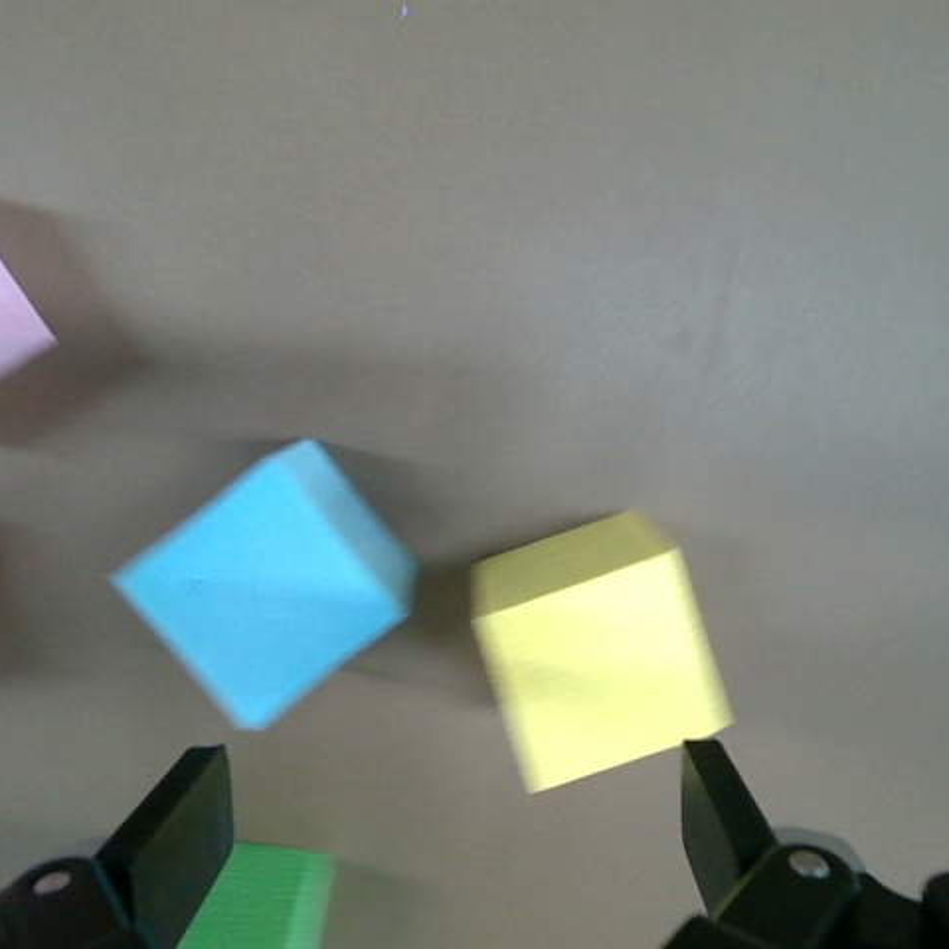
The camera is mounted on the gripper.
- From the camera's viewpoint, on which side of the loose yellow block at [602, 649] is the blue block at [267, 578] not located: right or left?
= right
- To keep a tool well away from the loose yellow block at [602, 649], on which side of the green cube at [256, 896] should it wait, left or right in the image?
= left
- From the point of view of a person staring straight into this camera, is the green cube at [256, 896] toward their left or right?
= right
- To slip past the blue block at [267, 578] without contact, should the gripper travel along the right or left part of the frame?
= right
